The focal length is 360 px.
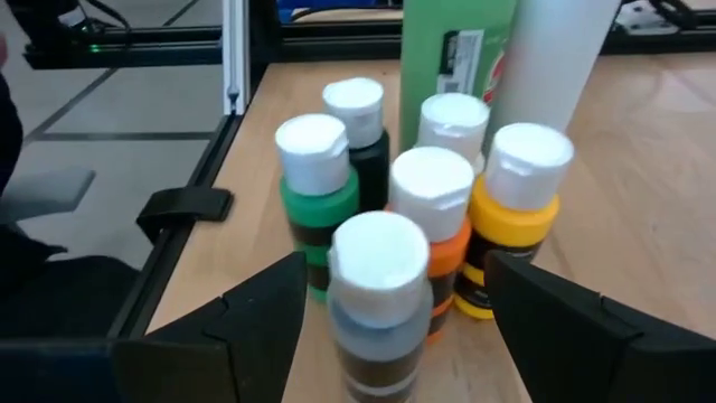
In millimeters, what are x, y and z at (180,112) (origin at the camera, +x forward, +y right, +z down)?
(1943, -959, -489)

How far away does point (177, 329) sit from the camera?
61mm

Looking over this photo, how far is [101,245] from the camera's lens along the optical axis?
130.5 cm

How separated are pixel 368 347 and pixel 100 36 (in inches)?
20.08

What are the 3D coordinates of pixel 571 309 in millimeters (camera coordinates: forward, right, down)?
(69, 40, 20)

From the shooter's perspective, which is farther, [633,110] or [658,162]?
[633,110]

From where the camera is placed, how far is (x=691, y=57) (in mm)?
387

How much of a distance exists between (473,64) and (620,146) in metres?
0.197

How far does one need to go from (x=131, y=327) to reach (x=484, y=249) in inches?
7.21

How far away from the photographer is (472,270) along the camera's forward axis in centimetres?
16.4

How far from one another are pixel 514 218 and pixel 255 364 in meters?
0.106

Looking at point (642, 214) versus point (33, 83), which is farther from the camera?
point (33, 83)

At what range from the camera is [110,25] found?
1.448ft

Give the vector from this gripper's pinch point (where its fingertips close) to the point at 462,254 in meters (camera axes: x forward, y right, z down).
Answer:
(0.025, 0.027, 0.000)

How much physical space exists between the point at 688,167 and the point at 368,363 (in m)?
0.291

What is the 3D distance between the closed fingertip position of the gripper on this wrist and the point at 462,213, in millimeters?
32

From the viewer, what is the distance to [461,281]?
0.175 metres

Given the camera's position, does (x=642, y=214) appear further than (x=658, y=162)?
No

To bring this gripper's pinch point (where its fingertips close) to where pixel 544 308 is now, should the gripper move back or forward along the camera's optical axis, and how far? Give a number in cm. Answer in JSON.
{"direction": "back", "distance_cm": 3.2}

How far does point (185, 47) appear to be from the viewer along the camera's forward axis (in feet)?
1.365

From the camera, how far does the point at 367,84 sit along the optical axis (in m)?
0.163

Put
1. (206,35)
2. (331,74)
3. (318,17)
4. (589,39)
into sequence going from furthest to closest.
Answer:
(318,17)
(206,35)
(331,74)
(589,39)

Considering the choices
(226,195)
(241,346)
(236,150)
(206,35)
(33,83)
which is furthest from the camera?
(33,83)

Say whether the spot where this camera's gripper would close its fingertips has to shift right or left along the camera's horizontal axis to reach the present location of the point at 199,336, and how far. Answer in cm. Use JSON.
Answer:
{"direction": "left", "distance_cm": 3.7}

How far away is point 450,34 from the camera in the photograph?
153 millimetres

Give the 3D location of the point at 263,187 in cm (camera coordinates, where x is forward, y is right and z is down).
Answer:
(26.5, -7.0, -1.2)

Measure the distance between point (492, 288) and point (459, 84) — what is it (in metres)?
0.104
